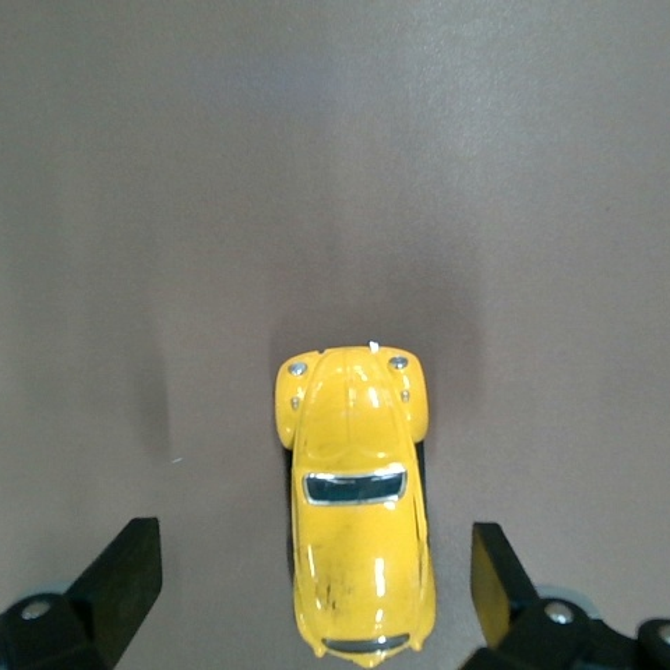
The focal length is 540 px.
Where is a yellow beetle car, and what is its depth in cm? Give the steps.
Location: (351, 404)
Edge pixels: (292, 513), (424, 500)
Size in the image = √((424 - 292)² + (513 - 500)²) = 133 px
True size ≈ 3.9 cm
Distance from the camera = focal length × true size / size in the image = 540 × 3.9 / 133 = 15.8 cm
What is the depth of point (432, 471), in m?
0.186
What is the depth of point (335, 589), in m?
0.154
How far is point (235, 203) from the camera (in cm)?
17.6
